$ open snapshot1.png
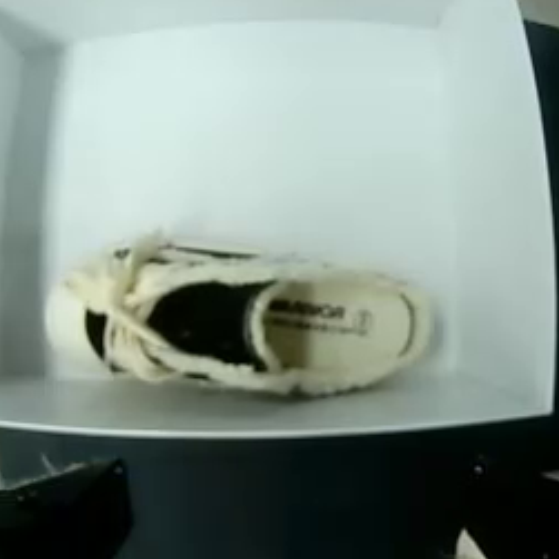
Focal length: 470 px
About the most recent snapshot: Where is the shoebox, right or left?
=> left
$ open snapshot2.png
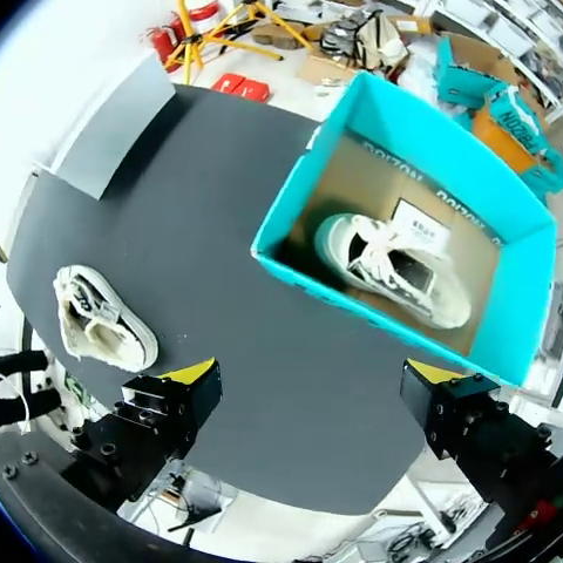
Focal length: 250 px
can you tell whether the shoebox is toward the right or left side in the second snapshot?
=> right
